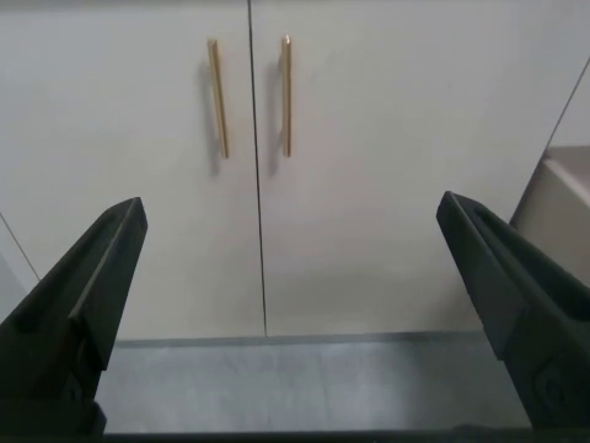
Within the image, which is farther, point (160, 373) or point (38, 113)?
point (160, 373)

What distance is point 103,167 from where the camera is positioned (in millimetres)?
557

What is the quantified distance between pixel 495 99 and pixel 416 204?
0.618 feet

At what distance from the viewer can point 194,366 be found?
94.0cm

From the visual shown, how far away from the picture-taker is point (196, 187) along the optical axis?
594mm

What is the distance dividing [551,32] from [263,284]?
0.567 metres

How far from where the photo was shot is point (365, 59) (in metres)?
0.484

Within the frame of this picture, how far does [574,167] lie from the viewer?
62.9 centimetres

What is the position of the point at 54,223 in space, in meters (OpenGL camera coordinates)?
(-0.394, -0.003, -0.618)

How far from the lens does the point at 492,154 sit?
1.948 ft

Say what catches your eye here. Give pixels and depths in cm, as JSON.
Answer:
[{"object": "closed cabinet doors", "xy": [389, 160], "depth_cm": 58.7}]

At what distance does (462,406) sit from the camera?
2.879 feet

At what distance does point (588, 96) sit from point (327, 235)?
404 mm

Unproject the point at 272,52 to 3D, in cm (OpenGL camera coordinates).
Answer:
(-2.8, 20.0, -46.8)

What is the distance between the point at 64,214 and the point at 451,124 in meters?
0.597

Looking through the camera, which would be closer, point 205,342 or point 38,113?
point 38,113

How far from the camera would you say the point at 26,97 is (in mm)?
476

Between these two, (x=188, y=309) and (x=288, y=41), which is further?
(x=188, y=309)
